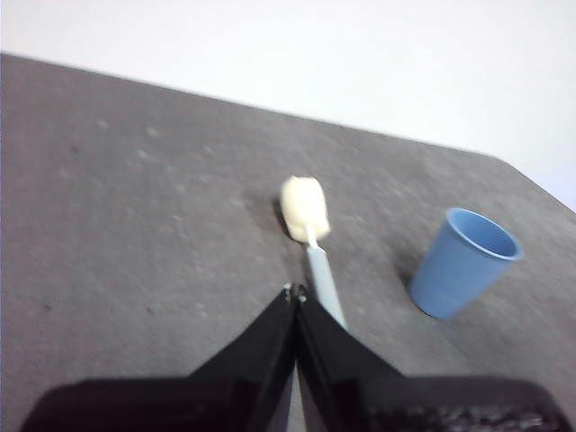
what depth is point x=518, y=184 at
approx. 1018 mm
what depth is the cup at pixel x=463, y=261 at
approx. 415 mm
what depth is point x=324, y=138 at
approx. 812 mm
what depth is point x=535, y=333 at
approx. 509 mm
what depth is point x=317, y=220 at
approx. 483 mm
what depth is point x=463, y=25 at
approx. 830 mm
